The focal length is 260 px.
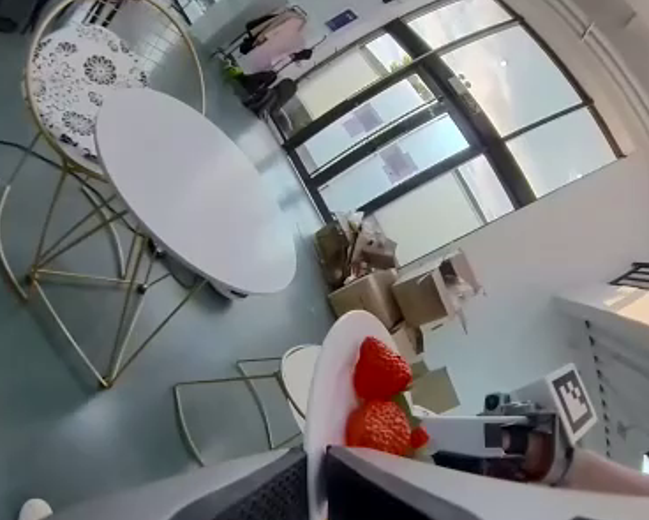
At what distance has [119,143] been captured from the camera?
0.319 metres

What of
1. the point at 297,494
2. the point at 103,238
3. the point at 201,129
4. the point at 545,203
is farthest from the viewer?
the point at 545,203

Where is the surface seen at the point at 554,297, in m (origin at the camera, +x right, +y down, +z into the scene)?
(2.884, 0.324, 2.752)

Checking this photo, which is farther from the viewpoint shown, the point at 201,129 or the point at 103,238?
the point at 103,238

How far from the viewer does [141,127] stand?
15.21 inches

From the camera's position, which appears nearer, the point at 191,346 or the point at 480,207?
the point at 191,346

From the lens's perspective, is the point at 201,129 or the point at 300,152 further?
the point at 300,152

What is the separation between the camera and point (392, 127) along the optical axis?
376.1cm

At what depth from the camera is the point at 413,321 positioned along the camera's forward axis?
2.579 metres

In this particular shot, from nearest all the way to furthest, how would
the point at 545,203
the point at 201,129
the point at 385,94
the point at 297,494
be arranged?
1. the point at 297,494
2. the point at 201,129
3. the point at 545,203
4. the point at 385,94

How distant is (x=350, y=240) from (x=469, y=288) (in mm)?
1373

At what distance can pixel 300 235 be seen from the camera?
10.003 ft

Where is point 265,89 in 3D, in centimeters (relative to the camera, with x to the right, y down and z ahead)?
(-82.2, -251.6, 366.9)

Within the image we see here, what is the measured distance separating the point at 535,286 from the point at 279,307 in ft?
10.218

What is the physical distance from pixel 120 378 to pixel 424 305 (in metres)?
2.440

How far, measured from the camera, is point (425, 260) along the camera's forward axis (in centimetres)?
351.3

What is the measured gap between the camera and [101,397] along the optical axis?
1.865 ft

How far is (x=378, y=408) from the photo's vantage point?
11.7 cm

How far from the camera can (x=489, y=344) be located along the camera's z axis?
9.821 feet

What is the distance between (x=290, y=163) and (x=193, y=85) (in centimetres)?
178.7

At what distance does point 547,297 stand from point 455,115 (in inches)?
105.76

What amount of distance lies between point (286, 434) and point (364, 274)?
2.067 m

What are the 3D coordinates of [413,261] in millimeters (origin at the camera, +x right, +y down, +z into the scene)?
(1222, 1, 3615)
